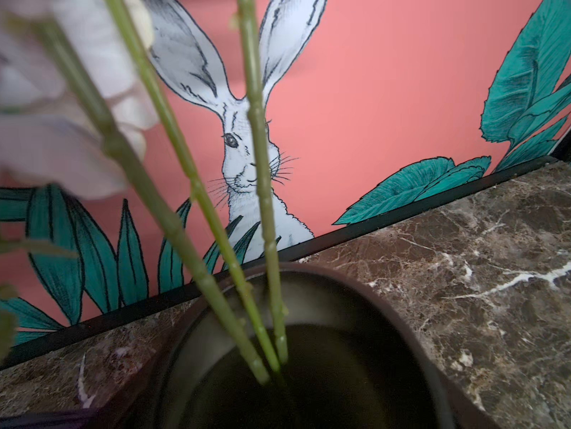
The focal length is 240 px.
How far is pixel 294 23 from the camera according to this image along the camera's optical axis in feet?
0.635

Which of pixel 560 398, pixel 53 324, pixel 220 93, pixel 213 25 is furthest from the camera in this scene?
pixel 53 324

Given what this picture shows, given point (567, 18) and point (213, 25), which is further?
point (567, 18)

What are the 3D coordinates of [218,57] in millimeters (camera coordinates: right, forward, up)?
(-53, 188, 117)

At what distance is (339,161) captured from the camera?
0.306 m

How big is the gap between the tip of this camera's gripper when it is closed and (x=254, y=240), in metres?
0.242

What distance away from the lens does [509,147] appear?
0.446 m

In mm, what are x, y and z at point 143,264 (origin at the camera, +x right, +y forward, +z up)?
(-166, 284, -54)

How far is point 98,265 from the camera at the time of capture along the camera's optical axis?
0.261 meters

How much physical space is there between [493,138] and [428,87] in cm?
22.3

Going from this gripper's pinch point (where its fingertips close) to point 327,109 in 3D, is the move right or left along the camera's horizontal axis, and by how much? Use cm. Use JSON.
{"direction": "right", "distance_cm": 4.4}

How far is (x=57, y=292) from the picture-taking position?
0.262 metres

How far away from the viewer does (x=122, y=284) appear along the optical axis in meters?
0.289

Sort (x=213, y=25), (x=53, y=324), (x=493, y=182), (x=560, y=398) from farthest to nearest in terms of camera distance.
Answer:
1. (x=493, y=182)
2. (x=53, y=324)
3. (x=560, y=398)
4. (x=213, y=25)

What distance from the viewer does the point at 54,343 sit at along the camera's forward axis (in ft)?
0.908

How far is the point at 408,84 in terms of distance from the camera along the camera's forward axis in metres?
0.274

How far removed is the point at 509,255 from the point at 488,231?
4.0 cm

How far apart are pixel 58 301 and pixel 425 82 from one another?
1.576ft

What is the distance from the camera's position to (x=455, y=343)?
0.854ft

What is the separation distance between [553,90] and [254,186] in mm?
516

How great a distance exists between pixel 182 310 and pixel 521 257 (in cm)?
45.1

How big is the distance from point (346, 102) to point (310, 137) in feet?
0.169

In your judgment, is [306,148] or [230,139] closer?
[230,139]

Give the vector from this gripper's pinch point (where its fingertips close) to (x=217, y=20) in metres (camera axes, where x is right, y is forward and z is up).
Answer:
(-0.051, 0.077, 0.182)

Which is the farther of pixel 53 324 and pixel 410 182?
pixel 410 182

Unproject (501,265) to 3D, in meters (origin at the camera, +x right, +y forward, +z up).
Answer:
(0.290, 0.321, -0.063)

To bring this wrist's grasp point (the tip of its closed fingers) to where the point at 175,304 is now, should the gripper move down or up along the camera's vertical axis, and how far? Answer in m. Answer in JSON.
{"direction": "down", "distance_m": 0.057}
